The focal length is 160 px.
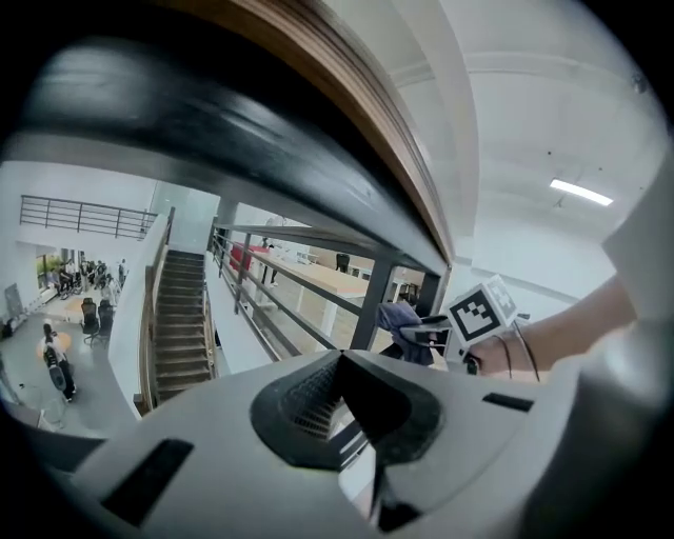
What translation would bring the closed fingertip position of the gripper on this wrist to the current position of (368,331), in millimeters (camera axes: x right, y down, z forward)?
(77, 133, 355)

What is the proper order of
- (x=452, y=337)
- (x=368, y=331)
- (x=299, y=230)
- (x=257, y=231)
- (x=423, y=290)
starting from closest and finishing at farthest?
1. (x=452, y=337)
2. (x=423, y=290)
3. (x=368, y=331)
4. (x=299, y=230)
5. (x=257, y=231)

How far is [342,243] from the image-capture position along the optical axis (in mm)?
559

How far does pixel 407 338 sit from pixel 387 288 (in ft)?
0.602

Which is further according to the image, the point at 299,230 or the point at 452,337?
the point at 299,230

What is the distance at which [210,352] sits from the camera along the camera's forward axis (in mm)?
2698

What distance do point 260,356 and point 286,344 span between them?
0.462 metres

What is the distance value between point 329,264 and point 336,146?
5.777 meters

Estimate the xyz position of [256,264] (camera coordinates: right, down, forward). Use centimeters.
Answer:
(-89.5, -5.9, 158.3)

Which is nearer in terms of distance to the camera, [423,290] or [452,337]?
[452,337]

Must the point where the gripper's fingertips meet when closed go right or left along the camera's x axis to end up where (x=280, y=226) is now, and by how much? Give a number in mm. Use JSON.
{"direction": "left", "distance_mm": 353}

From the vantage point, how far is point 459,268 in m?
3.072

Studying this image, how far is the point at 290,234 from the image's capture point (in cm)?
77.8

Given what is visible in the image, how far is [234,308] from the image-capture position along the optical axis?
146.1 centimetres

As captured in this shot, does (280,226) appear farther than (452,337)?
Yes

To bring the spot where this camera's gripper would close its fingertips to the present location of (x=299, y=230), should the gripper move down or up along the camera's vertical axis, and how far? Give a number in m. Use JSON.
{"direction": "up", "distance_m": 0.245}

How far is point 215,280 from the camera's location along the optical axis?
2401 millimetres

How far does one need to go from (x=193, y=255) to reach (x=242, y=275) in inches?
173.07

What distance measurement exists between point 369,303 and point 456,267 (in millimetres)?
3662

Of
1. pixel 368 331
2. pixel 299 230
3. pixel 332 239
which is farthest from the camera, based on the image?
pixel 299 230

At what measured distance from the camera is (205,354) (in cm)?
259.8

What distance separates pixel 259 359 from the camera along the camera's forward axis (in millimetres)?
972

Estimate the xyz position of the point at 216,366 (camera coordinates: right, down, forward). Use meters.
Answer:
(-2.238, 1.753, 2.180)

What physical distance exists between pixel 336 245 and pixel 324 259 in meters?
5.500

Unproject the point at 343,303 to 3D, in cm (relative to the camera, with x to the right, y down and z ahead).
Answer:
(1.2, 11.5, 53.9)

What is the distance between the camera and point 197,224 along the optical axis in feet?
16.223

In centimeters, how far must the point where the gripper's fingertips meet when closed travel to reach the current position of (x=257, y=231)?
125.7
